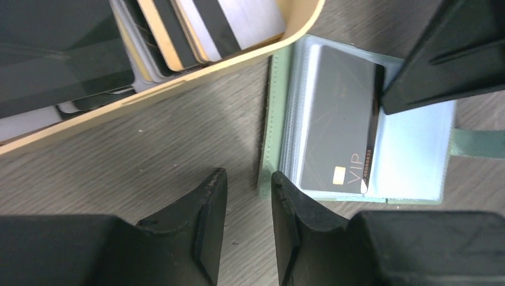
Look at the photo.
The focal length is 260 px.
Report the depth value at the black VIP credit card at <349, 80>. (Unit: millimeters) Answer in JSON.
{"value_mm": 163}
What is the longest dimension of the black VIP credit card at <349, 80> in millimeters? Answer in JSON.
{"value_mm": 88}
